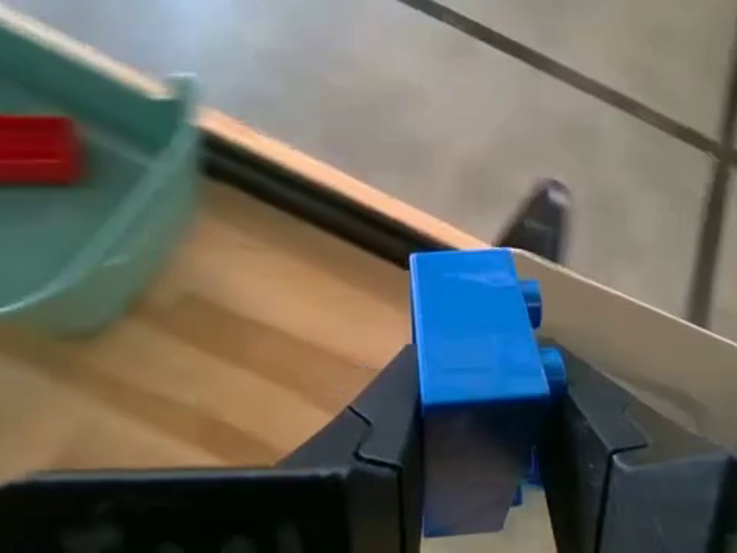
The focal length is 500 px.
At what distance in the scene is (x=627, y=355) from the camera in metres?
0.277

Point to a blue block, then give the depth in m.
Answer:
(475, 341), 0.084 m

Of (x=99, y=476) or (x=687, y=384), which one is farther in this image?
(x=687, y=384)

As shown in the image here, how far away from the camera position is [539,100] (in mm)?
1531

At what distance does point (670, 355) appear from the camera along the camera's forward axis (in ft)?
0.854

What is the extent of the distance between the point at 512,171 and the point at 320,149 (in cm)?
54.1

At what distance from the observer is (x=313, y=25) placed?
153.0 centimetres

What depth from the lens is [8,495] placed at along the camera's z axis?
1.52 inches

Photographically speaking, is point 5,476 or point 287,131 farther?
point 287,131

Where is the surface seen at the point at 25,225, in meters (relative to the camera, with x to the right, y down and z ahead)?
(-0.190, -0.029, 0.302)

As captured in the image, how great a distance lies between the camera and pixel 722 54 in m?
1.794

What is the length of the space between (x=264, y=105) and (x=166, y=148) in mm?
1147

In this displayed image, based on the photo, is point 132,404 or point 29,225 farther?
point 29,225

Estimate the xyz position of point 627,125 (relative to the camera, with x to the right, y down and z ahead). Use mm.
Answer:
(850, -498, 1547)

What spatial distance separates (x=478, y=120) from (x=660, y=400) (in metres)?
1.290

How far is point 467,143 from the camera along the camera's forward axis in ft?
4.639

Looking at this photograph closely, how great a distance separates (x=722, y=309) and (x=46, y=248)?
156.7 centimetres

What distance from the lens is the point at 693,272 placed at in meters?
1.350
